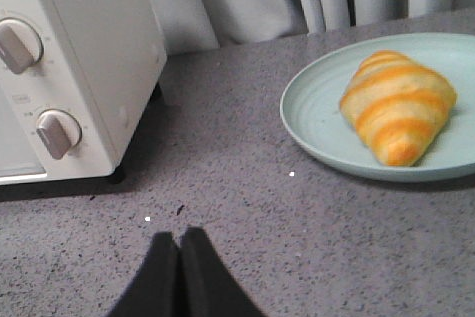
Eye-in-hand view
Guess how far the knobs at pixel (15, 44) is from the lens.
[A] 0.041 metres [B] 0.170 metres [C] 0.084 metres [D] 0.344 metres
D
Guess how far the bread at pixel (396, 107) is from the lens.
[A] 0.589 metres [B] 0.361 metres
B
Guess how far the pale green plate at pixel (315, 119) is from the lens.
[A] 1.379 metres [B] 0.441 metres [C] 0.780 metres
B
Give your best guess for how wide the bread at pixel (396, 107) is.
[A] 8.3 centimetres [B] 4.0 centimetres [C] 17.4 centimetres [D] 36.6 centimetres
A
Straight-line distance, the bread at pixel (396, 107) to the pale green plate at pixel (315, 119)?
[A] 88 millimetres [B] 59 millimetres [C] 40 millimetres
A
